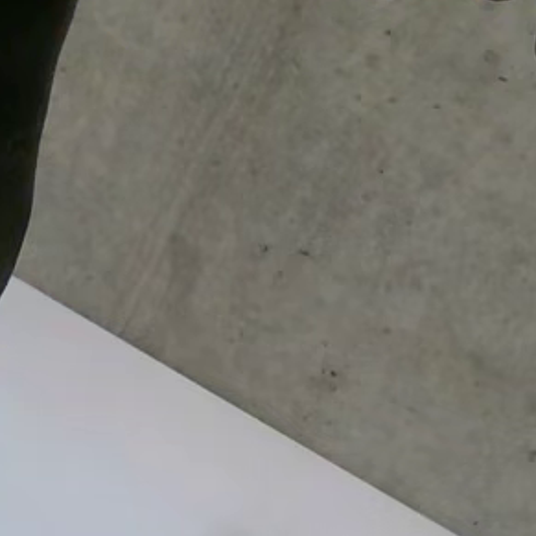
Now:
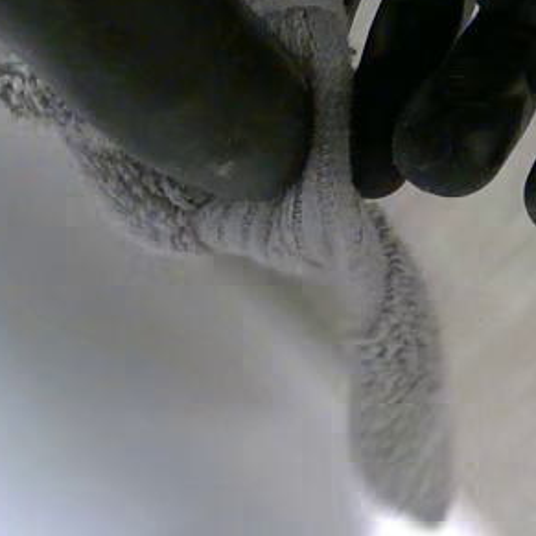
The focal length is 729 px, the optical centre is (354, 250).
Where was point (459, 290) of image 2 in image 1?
[356, 326]
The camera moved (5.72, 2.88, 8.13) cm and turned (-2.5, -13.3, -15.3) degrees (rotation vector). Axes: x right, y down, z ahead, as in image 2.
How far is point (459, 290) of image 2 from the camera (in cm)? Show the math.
In image 1: (356, 326)
Lens distortion: small
Corrected for the turn = (356, 326) rotated by (2.5, 13.3, 15.3) degrees = (509, 316)
Parallax in x = 509 - 459 = 50 px
Pixels from centre = 509 - 354 = 155 px
Depth = (focal length * move right - pixels from centre * move ahead) / parallax = (729 * 5.72 - 155 * 8.13) / 50 = (4169.88 - 1260.15) / 50 = 2909.73 / 50 = 58.2 cm
